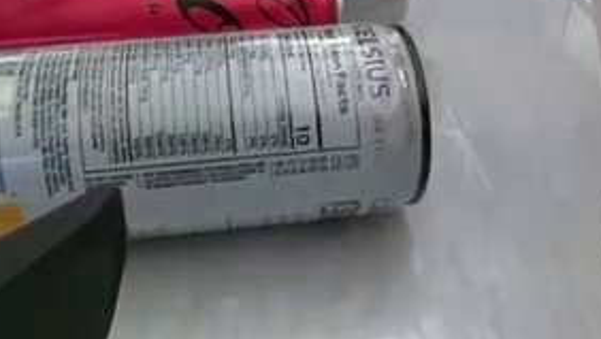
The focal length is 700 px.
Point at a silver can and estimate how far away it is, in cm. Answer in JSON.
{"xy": [248, 131], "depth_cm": 17.9}
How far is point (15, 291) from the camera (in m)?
0.075
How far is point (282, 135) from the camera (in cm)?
18.0
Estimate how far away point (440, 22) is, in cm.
33.1
